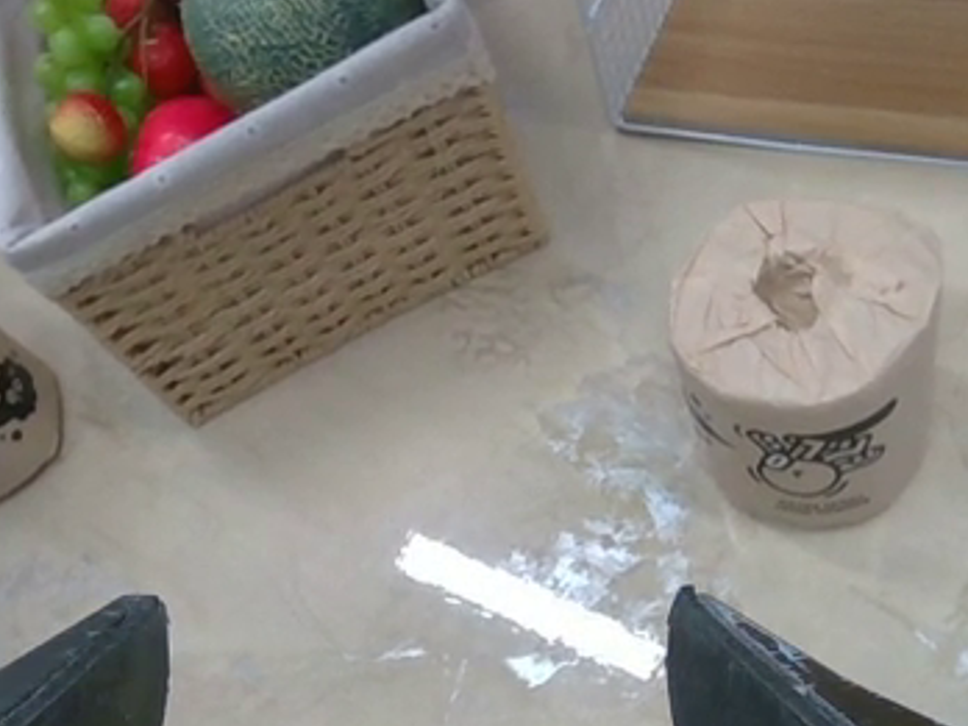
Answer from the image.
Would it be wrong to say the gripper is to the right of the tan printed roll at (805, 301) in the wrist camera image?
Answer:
yes
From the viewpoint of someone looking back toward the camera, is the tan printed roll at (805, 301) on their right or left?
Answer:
left
